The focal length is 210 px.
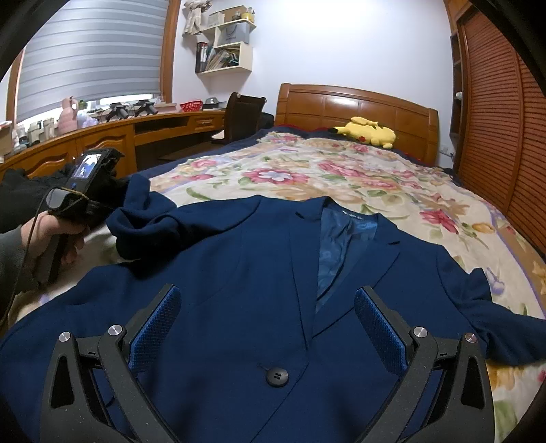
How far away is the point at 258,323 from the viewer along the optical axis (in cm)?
19.5

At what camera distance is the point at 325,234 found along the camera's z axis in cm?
35.3

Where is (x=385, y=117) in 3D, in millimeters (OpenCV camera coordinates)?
(981, -903, 1378)

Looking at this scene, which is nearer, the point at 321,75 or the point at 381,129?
the point at 381,129

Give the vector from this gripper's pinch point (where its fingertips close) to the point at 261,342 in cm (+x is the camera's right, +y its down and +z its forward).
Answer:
(-0.7, 7.2, 4.6)

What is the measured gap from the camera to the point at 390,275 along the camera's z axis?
0.858 feet

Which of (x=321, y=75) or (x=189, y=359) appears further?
(x=321, y=75)

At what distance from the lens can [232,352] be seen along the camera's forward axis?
162mm

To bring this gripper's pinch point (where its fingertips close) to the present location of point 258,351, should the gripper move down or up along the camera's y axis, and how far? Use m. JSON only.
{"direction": "down", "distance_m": 0.077}

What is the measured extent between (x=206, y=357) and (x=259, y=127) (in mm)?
1691

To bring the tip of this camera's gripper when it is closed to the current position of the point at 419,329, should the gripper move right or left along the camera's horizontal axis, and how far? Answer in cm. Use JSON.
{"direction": "right", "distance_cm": 6.1}

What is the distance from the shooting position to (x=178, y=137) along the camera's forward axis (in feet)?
4.68

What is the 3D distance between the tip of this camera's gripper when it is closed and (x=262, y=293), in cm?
11.2

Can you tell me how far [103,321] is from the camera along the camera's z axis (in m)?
0.15

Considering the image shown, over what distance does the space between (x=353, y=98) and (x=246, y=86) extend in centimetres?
108.3

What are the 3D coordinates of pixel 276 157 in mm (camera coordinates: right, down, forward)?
(41, -311, 918)

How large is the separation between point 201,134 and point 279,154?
3.274 feet

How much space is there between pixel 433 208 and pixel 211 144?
60.62 inches

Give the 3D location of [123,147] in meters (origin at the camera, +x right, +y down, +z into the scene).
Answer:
(-0.847, -0.467, 0.962)

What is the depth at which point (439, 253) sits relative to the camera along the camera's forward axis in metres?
0.28

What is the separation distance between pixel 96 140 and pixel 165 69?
1138mm

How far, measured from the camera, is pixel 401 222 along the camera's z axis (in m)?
0.43

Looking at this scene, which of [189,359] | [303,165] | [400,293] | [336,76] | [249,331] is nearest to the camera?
[189,359]

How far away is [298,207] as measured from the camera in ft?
1.42

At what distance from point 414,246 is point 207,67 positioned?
2.33 m

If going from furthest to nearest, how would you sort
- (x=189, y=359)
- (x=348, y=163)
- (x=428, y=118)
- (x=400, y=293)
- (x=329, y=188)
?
1. (x=428, y=118)
2. (x=348, y=163)
3. (x=329, y=188)
4. (x=400, y=293)
5. (x=189, y=359)

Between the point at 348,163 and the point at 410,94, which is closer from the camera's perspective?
the point at 348,163
